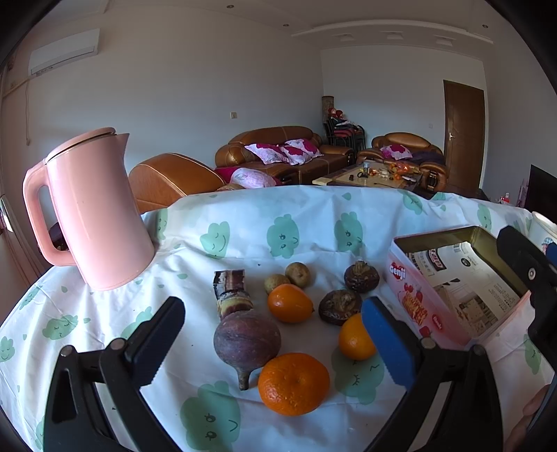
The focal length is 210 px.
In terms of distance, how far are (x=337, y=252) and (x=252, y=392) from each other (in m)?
0.184

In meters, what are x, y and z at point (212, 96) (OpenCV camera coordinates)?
(-0.739, -1.763, 2.153)

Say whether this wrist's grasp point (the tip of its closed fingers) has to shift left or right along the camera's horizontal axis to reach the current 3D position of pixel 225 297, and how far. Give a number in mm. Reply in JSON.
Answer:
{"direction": "left", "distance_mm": 42}

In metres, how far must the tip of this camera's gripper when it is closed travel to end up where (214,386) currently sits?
0.092

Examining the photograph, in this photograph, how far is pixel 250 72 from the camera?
239.2cm

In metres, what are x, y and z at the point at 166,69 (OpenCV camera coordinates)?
(-1.165, -1.864, 1.582)

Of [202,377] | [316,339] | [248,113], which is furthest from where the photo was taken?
[248,113]

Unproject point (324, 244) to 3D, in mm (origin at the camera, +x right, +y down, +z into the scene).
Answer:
(68, 9, 271)

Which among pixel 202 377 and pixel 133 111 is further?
pixel 133 111

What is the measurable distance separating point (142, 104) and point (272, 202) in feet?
7.459

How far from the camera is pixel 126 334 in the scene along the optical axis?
167 mm

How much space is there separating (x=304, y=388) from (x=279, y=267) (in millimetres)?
166

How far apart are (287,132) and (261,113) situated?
508 mm

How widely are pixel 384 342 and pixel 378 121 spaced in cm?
456.3

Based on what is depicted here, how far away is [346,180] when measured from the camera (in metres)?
1.624

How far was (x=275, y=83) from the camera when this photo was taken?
279.8 cm

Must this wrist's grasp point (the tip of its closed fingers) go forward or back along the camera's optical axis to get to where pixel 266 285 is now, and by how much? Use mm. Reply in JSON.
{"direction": "forward", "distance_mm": 81}

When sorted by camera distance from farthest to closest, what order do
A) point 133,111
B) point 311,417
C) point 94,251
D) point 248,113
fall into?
1. point 248,113
2. point 133,111
3. point 94,251
4. point 311,417

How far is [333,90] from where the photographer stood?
363.3 centimetres

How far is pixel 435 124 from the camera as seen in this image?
2.684m

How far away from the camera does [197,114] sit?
2104 mm

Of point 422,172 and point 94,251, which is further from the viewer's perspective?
point 422,172

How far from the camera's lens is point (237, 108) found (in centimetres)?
248.2

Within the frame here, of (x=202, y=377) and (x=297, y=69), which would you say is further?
(x=297, y=69)

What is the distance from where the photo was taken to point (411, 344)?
6.1 cm

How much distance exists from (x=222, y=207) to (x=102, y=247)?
0.188m

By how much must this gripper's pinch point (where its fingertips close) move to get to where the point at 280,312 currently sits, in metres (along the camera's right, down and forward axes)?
(0.008, 0.030, 0.047)
